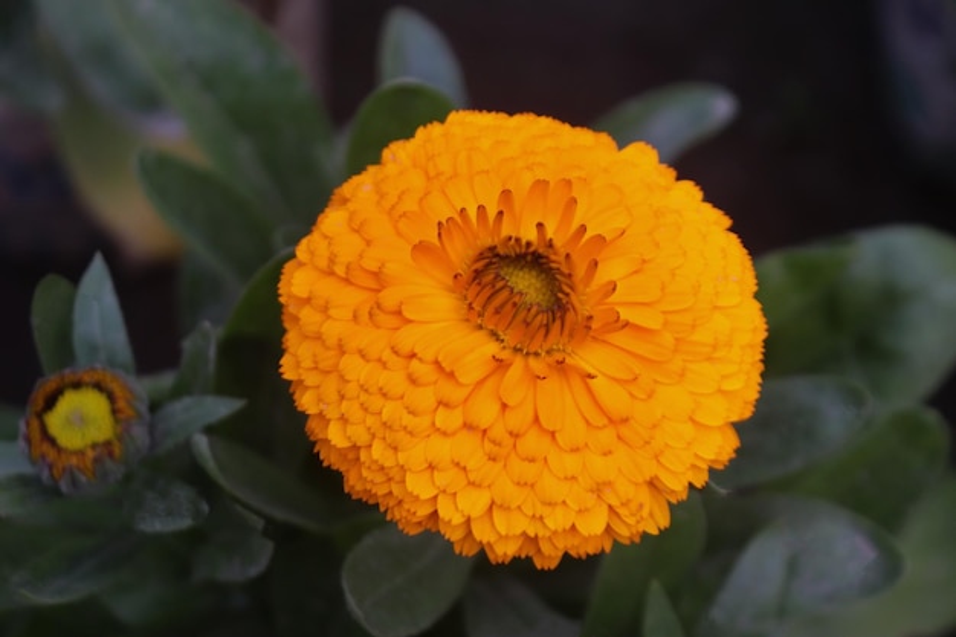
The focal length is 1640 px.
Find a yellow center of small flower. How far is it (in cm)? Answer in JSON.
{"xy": [81, 419], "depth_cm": 23.1}
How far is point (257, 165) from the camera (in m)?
0.305
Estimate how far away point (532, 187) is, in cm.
21.8
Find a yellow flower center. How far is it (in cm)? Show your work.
Position in the image: (521, 295)
Edge pixels: (481, 251), (562, 341)
Apparent size = sqrt((562 - 481)^2 + (341 - 251)^2) = 121 px
Physical size: about 1.6 cm
Distance from the camera = focal length * physical size / apparent size = 1640 * 1.6 / 121 = 21.7 cm
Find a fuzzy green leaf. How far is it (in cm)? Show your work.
Position in the image: (264, 486)
Edge pixels: (191, 442), (336, 527)
Apparent size = sqrt((336 - 191)^2 + (527 - 442)^2) = 168 px
Physical size: about 2.6 cm
Distance from the camera = focal length * physical size / apparent size = 1640 * 2.6 / 168 = 25.4 cm
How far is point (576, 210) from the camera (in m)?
0.221
